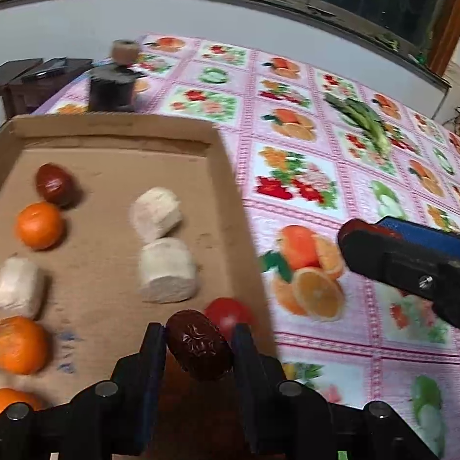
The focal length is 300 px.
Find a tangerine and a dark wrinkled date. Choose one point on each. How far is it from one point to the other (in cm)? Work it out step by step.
Tangerine: at (40, 222), depth ~ 17.8 cm
Dark wrinkled date: at (197, 345), depth ~ 11.2 cm
Offset in the image plane ~ 11.7 cm
Depth offset = 17.8 - 11.2 = 6.6 cm
Total distance = sqrt(offset in the image plane**2 + depth offset**2) = sqrt(11.7**2 + 6.6**2) = 13.4 cm
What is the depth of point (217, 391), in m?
0.161
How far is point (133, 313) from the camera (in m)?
0.180
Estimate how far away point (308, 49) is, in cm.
103.2
